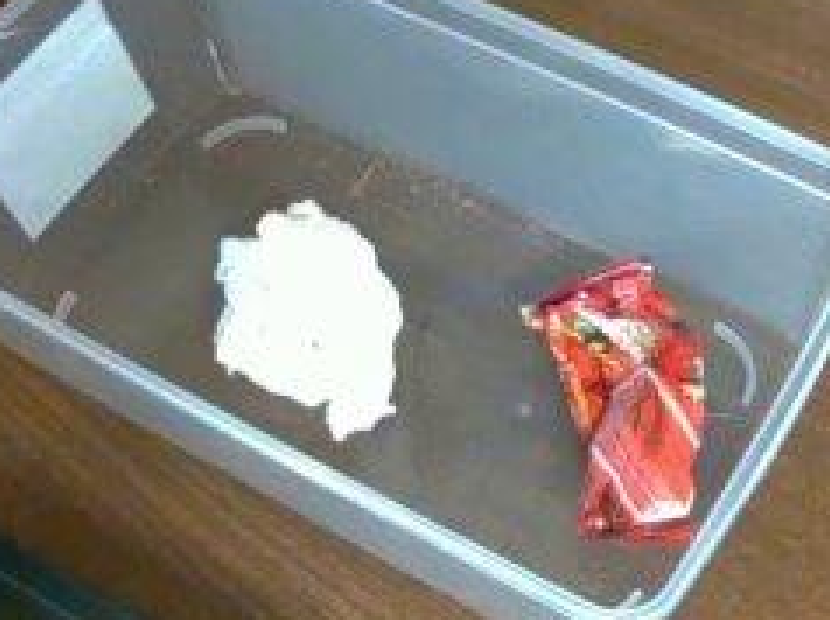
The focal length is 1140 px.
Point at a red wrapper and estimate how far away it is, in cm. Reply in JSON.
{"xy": [621, 338], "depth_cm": 42.8}
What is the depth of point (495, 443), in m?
0.443
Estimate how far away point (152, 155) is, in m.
0.492
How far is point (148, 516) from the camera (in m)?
0.433
